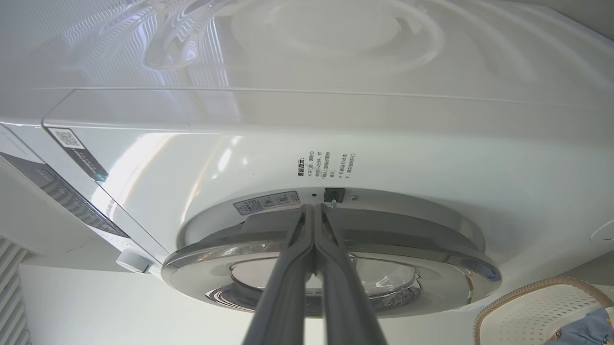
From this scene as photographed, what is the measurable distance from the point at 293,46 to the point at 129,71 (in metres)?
0.134

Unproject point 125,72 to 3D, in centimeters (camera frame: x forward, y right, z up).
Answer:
(18.8, -14.2, 7.9)

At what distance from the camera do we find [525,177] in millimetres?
166

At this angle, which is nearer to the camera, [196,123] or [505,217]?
[196,123]

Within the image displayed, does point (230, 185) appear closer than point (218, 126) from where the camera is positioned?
No

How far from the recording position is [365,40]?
0.668 ft

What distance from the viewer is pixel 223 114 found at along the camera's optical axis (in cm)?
16.0

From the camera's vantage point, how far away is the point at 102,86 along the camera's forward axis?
18.0cm

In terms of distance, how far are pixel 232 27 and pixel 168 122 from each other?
0.383ft

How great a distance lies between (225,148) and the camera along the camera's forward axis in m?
0.165

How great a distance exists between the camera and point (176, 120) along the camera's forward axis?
16.0 centimetres

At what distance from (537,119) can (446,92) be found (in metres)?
0.062

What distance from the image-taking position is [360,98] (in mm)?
168

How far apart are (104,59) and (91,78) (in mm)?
25

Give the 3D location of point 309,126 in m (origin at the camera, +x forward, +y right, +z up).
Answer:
(0.154, 0.003, 0.028)

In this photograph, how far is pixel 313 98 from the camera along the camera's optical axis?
168 mm

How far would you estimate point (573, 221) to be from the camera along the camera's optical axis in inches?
8.36

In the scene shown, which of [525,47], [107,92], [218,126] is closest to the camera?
[218,126]

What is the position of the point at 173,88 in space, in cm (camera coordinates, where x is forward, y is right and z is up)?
(17.6, -9.6, 6.1)

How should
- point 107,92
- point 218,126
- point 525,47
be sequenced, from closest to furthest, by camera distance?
point 218,126
point 107,92
point 525,47

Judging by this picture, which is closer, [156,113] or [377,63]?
[156,113]

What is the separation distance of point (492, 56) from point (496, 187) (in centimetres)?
11.0

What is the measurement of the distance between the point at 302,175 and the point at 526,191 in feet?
0.568
